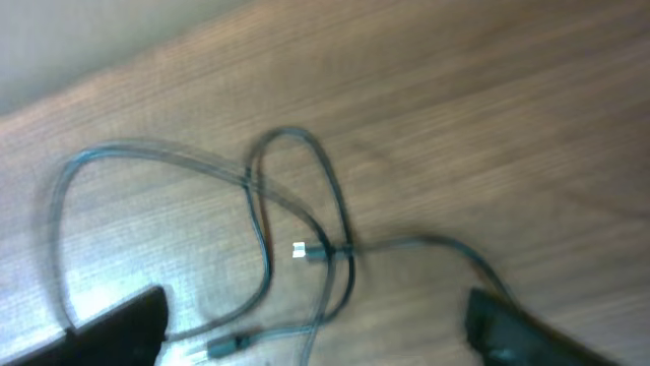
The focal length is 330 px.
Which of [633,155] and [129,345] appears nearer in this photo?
[129,345]

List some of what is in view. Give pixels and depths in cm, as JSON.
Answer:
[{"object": "silver-tipped plug", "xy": [300, 250], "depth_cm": 18.0}, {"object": "small black plug", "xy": [225, 345], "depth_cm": 17.2}]

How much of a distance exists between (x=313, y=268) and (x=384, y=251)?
39 millimetres

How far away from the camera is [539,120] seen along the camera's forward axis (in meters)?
0.177

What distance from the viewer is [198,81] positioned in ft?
0.737

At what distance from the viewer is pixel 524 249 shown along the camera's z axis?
0.162m

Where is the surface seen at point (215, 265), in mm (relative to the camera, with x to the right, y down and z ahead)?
(-60, 48, 187)

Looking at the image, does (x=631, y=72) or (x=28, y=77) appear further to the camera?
(x=28, y=77)

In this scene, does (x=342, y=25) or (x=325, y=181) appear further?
(x=342, y=25)

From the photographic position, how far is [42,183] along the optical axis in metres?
0.224

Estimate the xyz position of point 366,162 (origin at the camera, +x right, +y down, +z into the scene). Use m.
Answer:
(0.025, -0.011, 0.188)

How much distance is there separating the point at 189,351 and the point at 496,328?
0.523 feet

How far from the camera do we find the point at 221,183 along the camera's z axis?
200 mm

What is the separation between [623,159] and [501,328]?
14.8 cm

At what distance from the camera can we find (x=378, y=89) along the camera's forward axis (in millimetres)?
199

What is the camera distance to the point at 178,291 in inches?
7.34

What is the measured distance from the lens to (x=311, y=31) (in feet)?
0.721

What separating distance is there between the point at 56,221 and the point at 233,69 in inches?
6.02
